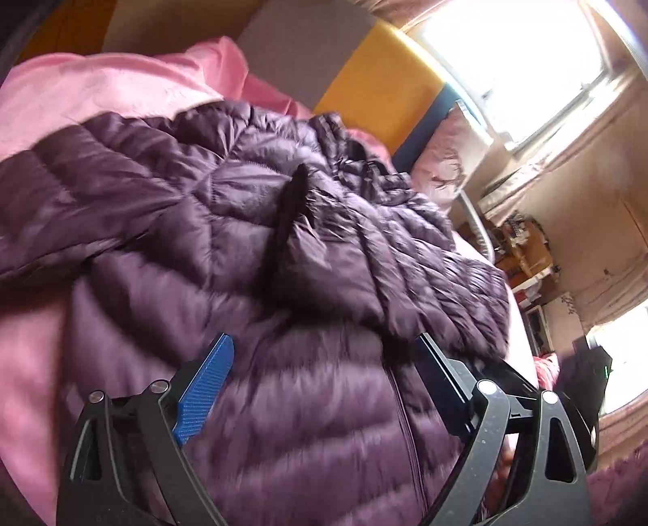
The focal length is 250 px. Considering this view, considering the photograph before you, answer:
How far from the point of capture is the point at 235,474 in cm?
8.3

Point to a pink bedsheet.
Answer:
[81, 93]

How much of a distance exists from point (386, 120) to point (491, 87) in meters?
0.92

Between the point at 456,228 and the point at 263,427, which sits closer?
the point at 263,427

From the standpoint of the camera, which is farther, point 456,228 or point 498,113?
point 456,228

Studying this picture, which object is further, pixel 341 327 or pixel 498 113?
pixel 498 113

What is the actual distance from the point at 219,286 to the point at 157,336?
45mm

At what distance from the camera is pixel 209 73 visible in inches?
17.91

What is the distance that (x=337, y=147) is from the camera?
278 millimetres

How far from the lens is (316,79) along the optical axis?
678 mm

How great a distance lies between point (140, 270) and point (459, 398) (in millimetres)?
151

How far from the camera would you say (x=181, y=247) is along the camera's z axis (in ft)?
0.39

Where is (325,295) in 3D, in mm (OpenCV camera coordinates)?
(1, 16, 151)

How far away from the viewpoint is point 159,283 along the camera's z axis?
0.11 meters

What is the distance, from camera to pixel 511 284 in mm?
1792

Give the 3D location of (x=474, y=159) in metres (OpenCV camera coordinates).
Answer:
(0.677, -0.498, 0.897)

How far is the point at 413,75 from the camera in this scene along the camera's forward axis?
69.6 cm

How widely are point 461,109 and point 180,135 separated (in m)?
1.04
